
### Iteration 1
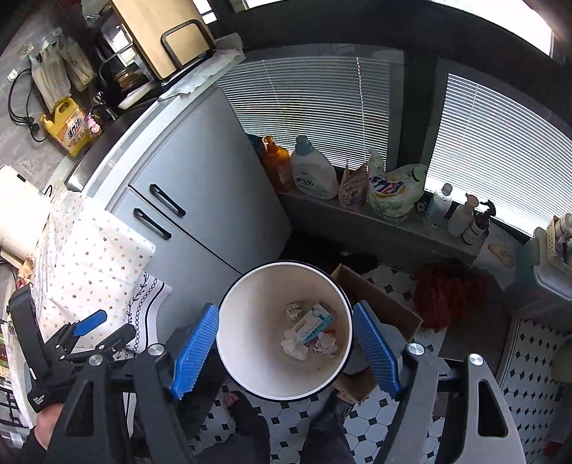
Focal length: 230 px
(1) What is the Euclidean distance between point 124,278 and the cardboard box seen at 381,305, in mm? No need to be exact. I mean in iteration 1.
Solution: ~671 millimeters

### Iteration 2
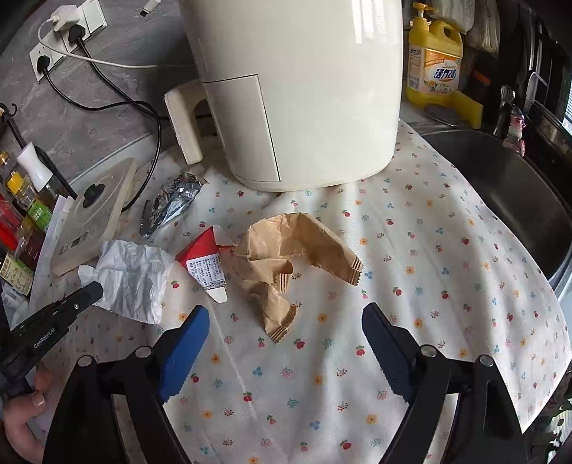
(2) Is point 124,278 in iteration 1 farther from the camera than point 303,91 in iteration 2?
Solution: yes
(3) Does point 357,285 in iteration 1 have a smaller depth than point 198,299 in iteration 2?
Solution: no
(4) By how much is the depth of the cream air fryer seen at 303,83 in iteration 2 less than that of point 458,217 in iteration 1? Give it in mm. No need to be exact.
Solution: 419 millimeters
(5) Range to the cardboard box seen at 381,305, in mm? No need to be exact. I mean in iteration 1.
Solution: ~612 millimeters
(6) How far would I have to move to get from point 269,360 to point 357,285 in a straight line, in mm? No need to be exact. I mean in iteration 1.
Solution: ~335 millimeters
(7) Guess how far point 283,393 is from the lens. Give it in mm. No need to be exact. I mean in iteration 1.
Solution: ~310 millimeters
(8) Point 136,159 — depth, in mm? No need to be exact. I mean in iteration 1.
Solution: ~354 millimeters
